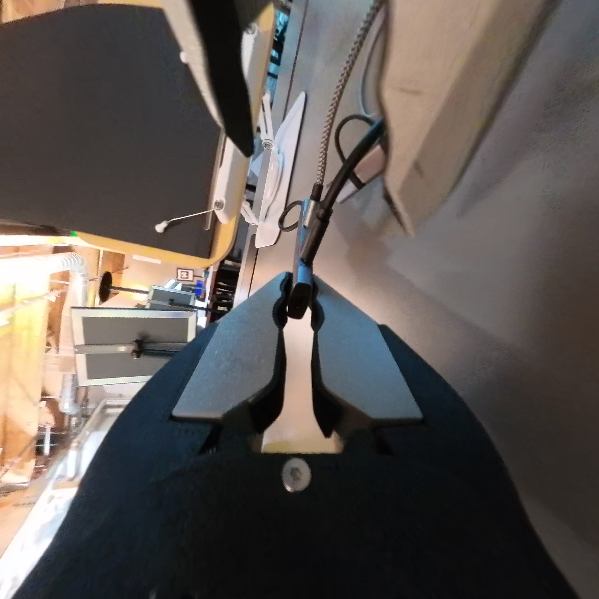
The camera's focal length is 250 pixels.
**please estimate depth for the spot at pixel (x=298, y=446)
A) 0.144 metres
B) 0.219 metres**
B

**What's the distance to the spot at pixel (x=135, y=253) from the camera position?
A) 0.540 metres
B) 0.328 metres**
B

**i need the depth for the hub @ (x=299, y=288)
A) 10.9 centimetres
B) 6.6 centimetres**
A

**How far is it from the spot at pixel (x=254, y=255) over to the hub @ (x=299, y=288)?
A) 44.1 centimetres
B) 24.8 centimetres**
A

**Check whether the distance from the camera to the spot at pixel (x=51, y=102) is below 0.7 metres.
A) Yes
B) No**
A

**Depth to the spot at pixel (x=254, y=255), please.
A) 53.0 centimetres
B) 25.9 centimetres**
A

